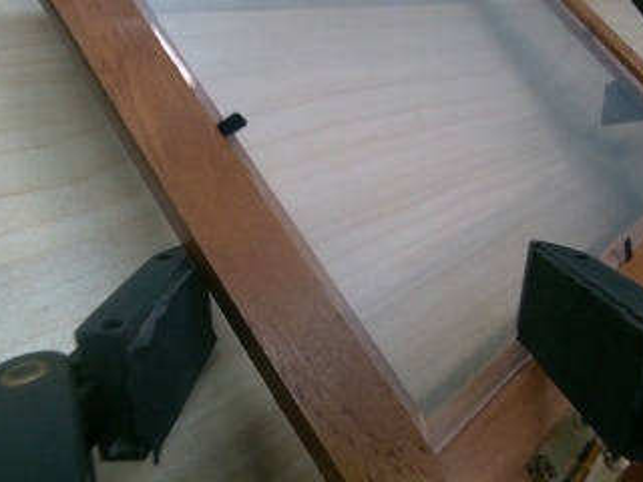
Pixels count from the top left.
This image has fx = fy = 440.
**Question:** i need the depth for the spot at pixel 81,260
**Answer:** about 4.2 in

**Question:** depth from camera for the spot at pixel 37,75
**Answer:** about 4.8 in

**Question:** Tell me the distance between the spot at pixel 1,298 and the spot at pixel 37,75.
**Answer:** about 2.6 in

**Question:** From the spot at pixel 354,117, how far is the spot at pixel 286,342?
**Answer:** about 4.7 in

